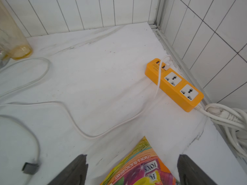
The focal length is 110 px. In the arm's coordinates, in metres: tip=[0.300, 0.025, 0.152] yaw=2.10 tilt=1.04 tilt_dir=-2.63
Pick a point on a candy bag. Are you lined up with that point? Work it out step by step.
Candy bag: at (143, 172)
Spot straight below the gripper: (130, 166)
Gap right in the picture ≈ 0.021 m
Gap up in the picture ≈ -0.008 m
Picture right, in the arm's axes = (cos(yaw), sin(yaw)) = (cos(2.10), sin(2.10)) = (-0.505, 0.863)
Picture up, in the arm's axes = (-sin(yaw), cos(yaw)) = (-0.863, -0.505)
Move = gap right · picture right + gap up · picture up = 0.021 · (-0.505, 0.863) + (-0.008) · (-0.863, -0.505) = (-0.004, 0.022) m
New position = tip + move = (0.300, 0.025) + (-0.004, 0.022) = (0.296, 0.047) m
Length of the move = √((-0.004)² + 0.022²) = 0.022 m
Lined up (within 0.02 m)? 0.022 ≥ 0.02, so no
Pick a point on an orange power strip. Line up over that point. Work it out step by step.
Orange power strip: at (174, 84)
Spot straight below the gripper: (130, 166)
Gap right in the picture ≈ 0.103 m
Gap up in the picture ≈ 0.166 m
Picture right, in the arm's axes = (cos(yaw), sin(yaw)) = (cos(2.10), sin(2.10)) = (-0.505, 0.863)
Picture up, in the arm's axes = (-sin(yaw), cos(yaw)) = (-0.863, -0.505)
Move = gap right · picture right + gap up · picture up = 0.103 · (-0.505, 0.863) + 0.166 · (-0.863, -0.505) = (-0.195, 0.005) m
New position = tip + move = (0.300, 0.025) + (-0.195, 0.005) = (0.105, 0.030) m
Length of the move = √((-0.195)² + 0.005²) = 0.195 m
Lined up already (within 0.02 m)? 0.195 ≥ 0.02, so no
